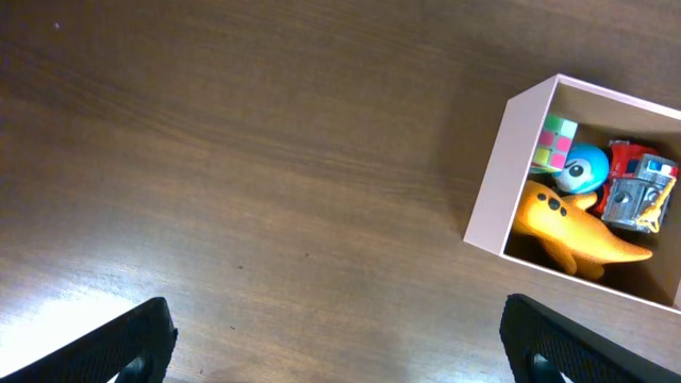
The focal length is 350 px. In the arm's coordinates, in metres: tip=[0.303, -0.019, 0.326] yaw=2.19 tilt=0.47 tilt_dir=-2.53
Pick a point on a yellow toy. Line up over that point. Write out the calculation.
Yellow toy: at (580, 244)
Going straight down, the gripper lands at: (340, 224)
Offset right in the image ≈ 0.256 m
Offset up in the image ≈ -0.014 m
Image right, in the arm's axes = (cos(yaw), sin(yaw)) = (cos(2.19), sin(2.19)) = (-0.580, 0.814)
Image up, in the arm's axes = (-sin(yaw), cos(yaw)) = (-0.814, -0.580)
Move = offset right · image right + offset up · image up = 0.256 · (-0.580, 0.814) + (-0.014) · (-0.814, -0.580) = (-0.137, 0.217) m
Target = tip + move = (0.303, -0.019) + (-0.137, 0.217) = (0.166, 0.198) m
Distance to move = √((-0.137)² + 0.217²) = 0.257 m
Already lined up (within 0.02 m)? 0.257 ≥ 0.02, so no
